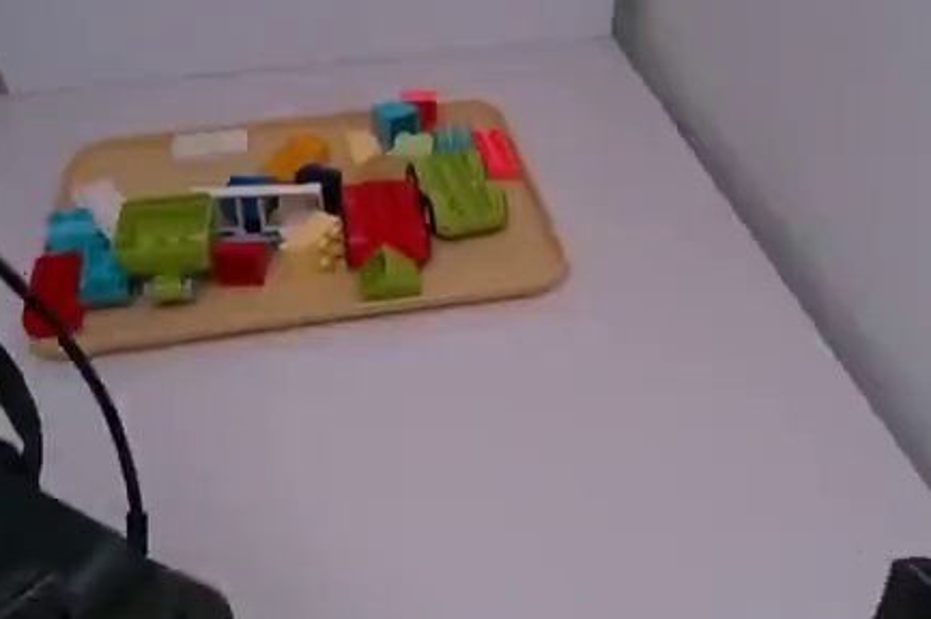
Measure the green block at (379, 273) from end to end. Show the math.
Real size: about 4.4 cm
Edges: (355, 276), (417, 269)
Size in the image = sqrt((417 - 355)^2 + (276 - 269)^2) = 62 px
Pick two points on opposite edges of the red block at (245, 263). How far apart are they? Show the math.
Real size: about 3.8 cm
Edges: (213, 263), (267, 263)
Size in the image = 267 - 213 = 54 px
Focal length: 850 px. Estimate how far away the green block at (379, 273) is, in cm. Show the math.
Distance from the camera = focal length * real size / size in the image = 850 * 4.4 / 62 = 60.3 cm
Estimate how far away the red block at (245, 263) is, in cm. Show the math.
Distance from the camera = focal length * real size / size in the image = 850 * 3.8 / 54 = 59.8 cm
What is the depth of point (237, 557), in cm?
44.9
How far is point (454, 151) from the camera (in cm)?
70.5
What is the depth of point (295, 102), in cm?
81.4
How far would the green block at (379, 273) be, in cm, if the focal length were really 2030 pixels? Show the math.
Distance from the camera = focal length * real size / size in the image = 2030 * 4.4 / 62 = 144.1 cm
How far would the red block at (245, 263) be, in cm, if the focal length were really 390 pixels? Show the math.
Distance from the camera = focal length * real size / size in the image = 390 * 3.8 / 54 = 27.4 cm
